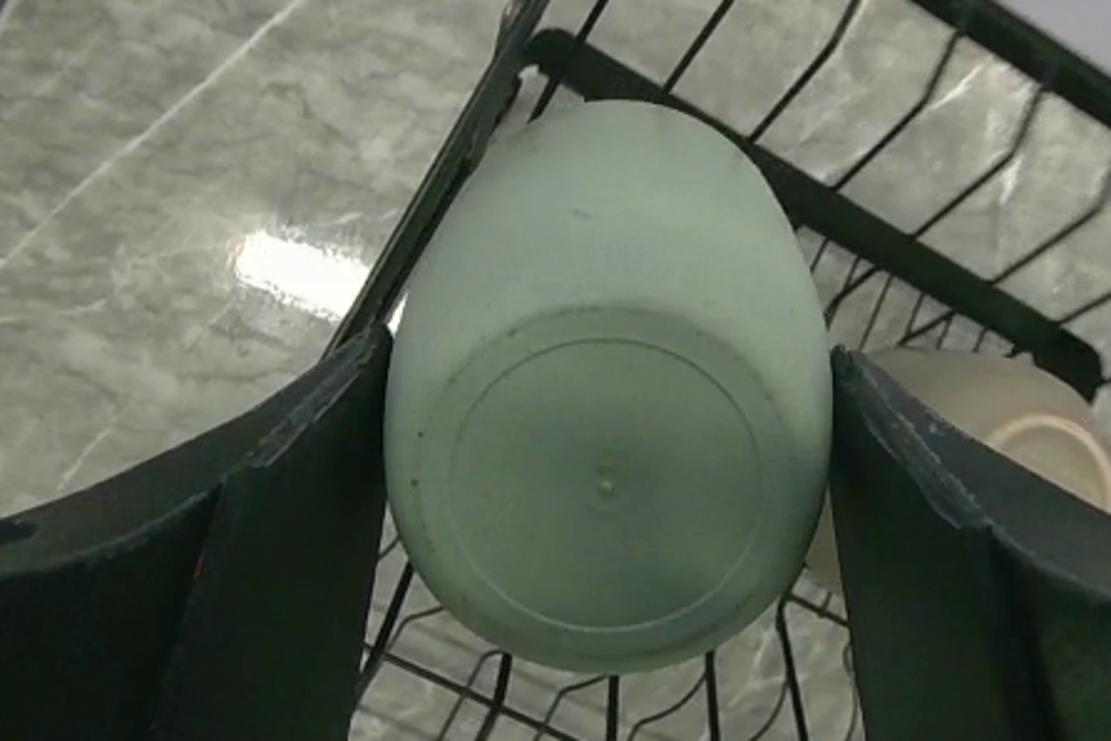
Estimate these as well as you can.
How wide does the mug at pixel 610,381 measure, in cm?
5.3 centimetres
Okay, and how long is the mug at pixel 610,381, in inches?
3.0 inches
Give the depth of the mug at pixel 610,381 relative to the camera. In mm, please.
111 millimetres
